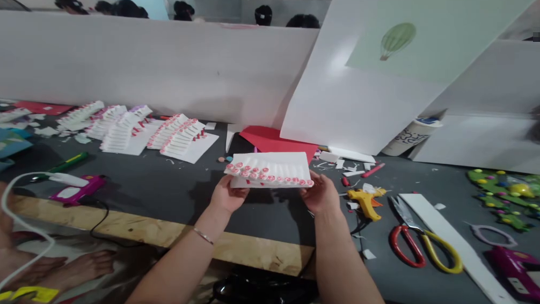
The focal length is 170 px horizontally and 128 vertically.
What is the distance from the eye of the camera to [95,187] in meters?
0.397

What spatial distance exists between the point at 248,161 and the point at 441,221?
532 mm

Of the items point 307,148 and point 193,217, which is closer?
point 193,217

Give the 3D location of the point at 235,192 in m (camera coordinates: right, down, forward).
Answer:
(-0.087, 0.135, 0.403)

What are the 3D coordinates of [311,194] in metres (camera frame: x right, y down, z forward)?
(0.100, 0.139, 0.422)

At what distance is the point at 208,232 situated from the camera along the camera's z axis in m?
0.305

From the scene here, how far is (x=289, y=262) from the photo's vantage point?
0.325m

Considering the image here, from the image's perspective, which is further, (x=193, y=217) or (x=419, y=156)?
(x=419, y=156)

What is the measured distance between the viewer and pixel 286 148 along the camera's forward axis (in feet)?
2.030

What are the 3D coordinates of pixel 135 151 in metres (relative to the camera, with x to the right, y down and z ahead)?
(-0.459, -0.002, 0.531)

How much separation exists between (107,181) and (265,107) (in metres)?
0.604

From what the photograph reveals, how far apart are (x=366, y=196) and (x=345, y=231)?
0.585 feet

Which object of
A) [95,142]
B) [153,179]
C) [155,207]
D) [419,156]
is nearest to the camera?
[155,207]

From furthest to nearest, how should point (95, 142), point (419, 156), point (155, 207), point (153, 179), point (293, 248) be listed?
point (419, 156) → point (95, 142) → point (153, 179) → point (155, 207) → point (293, 248)

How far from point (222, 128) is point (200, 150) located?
19.3 cm

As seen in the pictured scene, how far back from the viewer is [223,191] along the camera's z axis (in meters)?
0.362

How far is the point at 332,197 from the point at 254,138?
38.5cm

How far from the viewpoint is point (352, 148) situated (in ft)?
2.114

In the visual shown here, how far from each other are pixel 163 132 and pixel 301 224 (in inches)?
23.90

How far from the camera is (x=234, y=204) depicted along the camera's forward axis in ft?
1.221

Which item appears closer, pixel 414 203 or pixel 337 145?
pixel 414 203

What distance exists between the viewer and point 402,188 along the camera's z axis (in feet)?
1.780

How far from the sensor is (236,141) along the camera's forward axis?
626mm
